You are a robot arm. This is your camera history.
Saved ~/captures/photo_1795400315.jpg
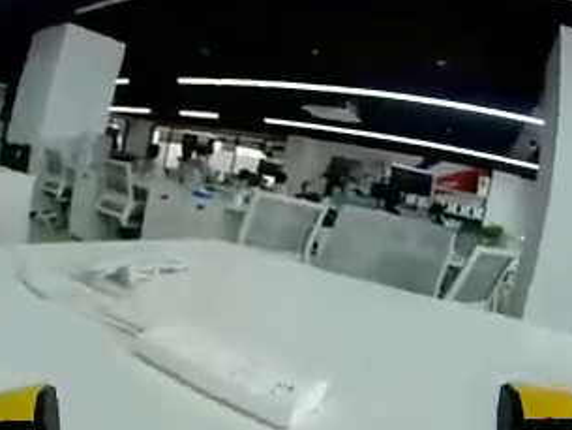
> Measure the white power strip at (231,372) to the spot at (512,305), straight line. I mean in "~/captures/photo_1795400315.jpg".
about 3.02 meters
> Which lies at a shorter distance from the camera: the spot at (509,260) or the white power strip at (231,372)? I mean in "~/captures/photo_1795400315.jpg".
the white power strip at (231,372)
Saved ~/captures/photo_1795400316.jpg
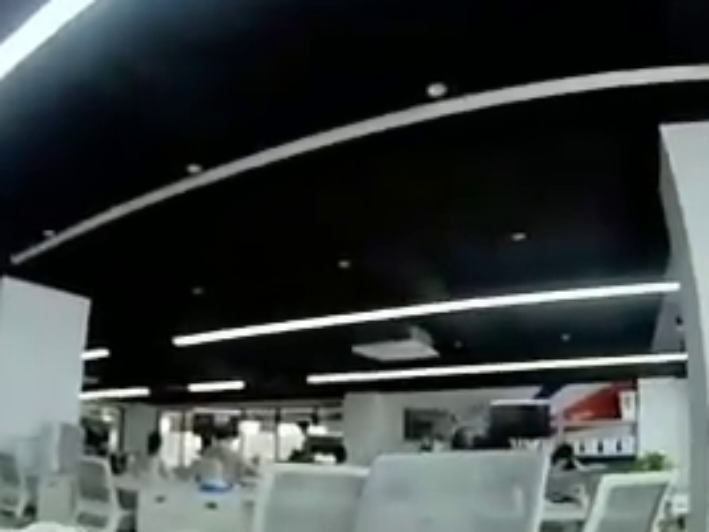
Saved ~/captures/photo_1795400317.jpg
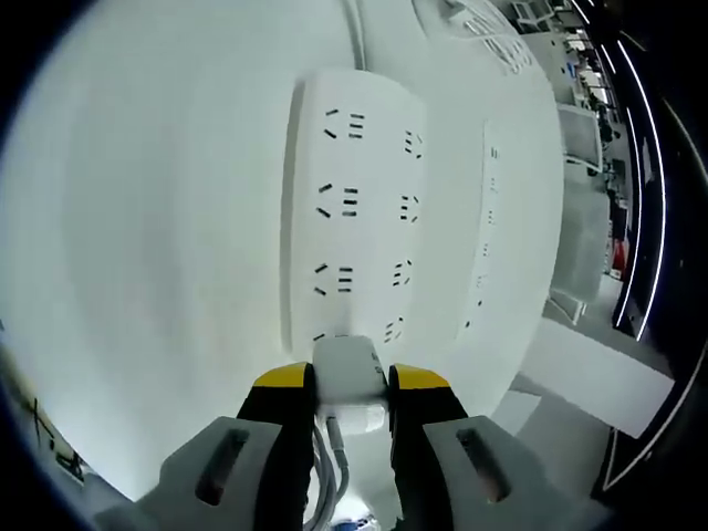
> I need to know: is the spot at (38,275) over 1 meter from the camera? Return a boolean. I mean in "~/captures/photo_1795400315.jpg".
false
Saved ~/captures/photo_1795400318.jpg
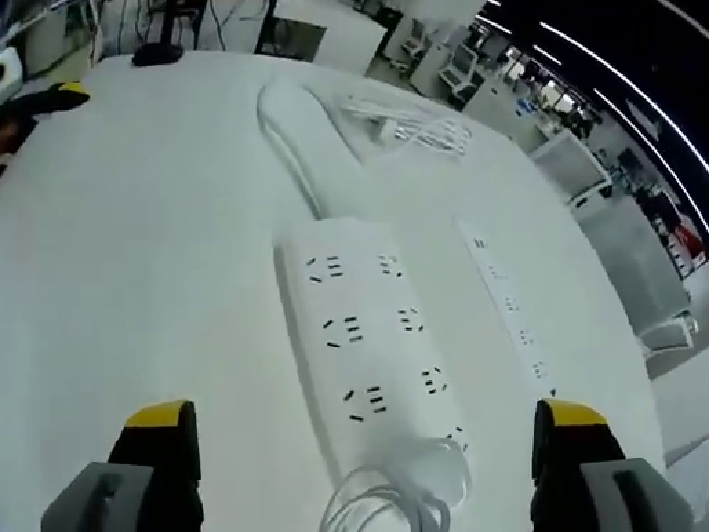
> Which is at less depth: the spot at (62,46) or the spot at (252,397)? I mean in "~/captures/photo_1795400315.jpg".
the spot at (252,397)
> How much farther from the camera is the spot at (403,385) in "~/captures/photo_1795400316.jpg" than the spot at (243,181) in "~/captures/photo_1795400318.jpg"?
4.60 meters
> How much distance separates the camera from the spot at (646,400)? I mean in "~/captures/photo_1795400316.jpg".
about 4.32 meters
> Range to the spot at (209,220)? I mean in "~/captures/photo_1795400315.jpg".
about 2.97 meters
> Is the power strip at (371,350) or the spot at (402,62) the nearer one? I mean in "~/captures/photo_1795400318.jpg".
the power strip at (371,350)
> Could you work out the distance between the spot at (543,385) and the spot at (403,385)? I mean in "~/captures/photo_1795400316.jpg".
about 1.28 meters
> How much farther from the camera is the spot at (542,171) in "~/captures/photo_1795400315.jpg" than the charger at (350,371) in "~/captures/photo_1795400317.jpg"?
2.51 meters
